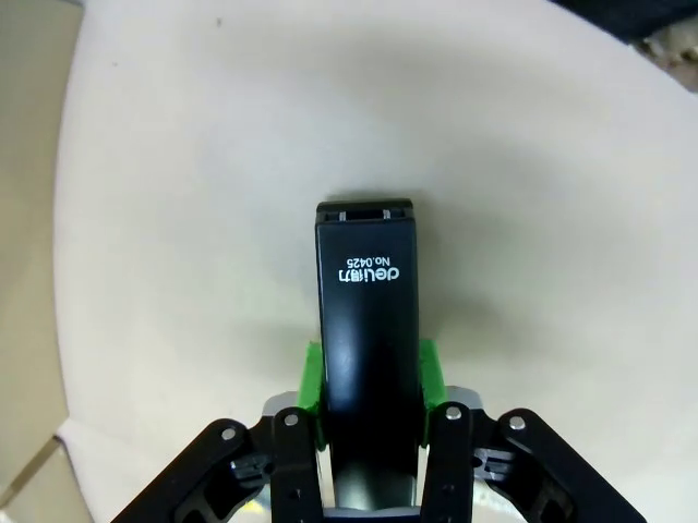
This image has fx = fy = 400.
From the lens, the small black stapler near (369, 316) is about 0.112 metres away.
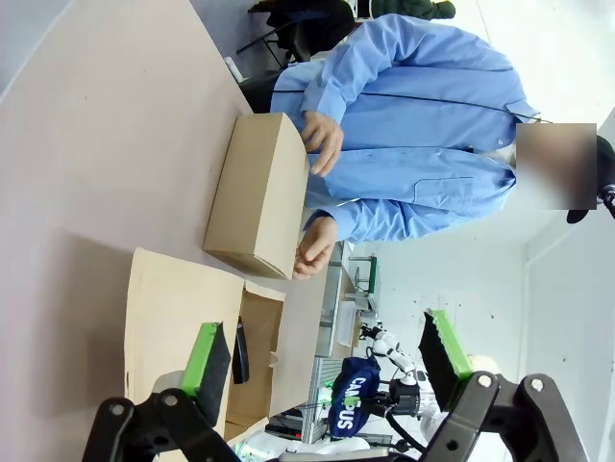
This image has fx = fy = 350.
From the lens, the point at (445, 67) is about 0.654 metres away.
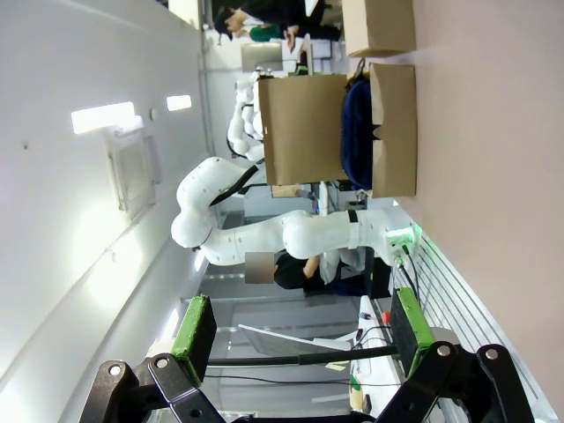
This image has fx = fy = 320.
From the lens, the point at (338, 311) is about 4.478 metres away.
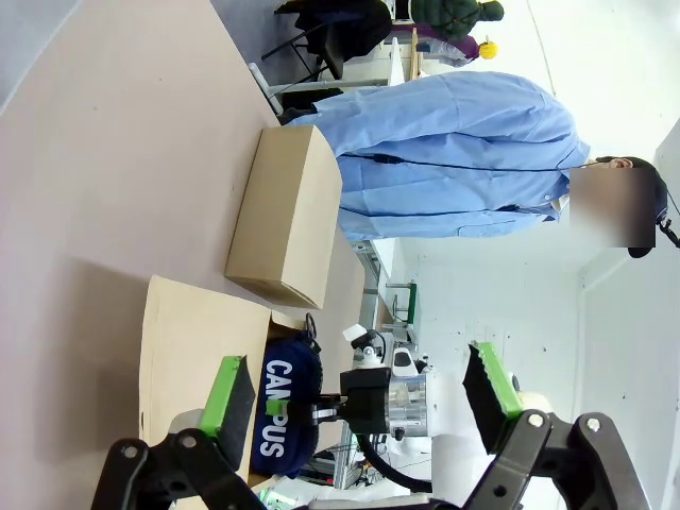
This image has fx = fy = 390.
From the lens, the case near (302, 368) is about 0.529 metres away.
